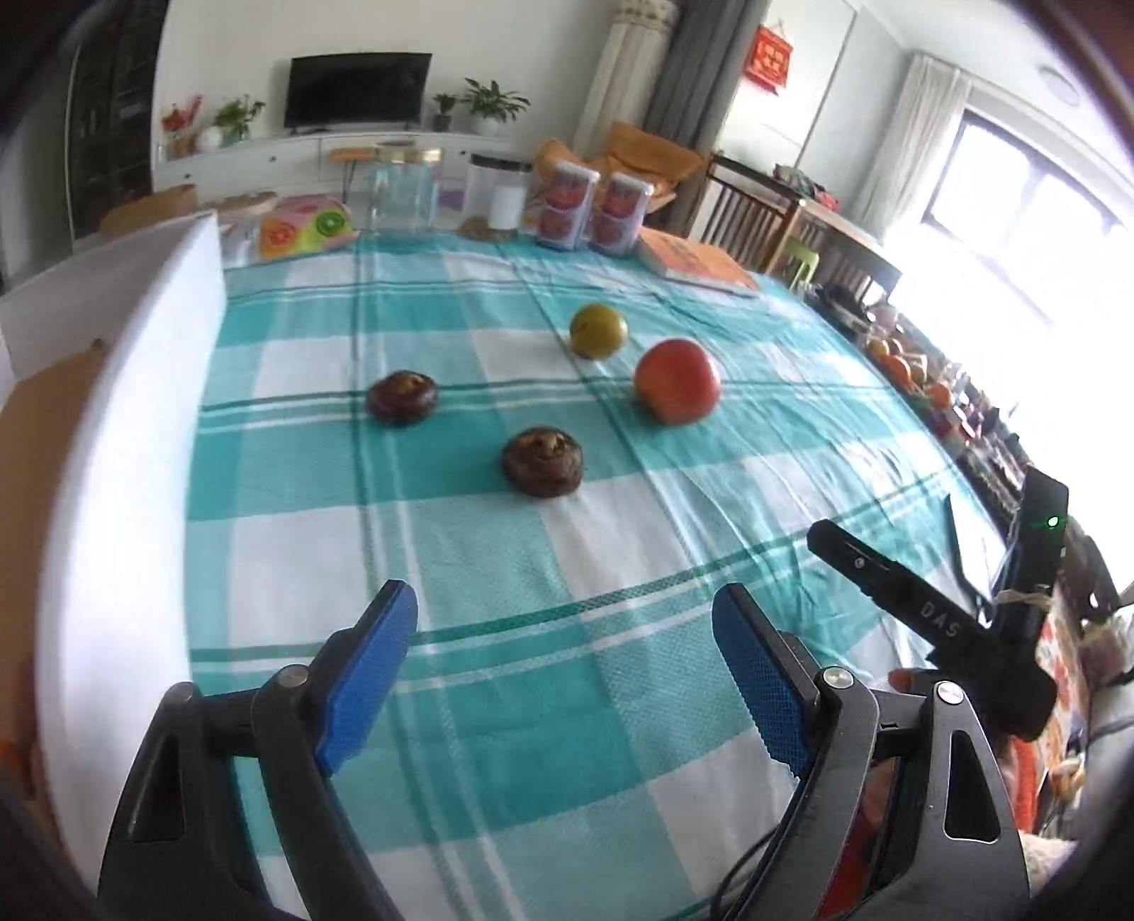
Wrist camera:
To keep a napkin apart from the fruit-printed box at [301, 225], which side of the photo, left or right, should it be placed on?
right
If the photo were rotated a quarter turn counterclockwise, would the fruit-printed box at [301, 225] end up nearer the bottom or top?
bottom
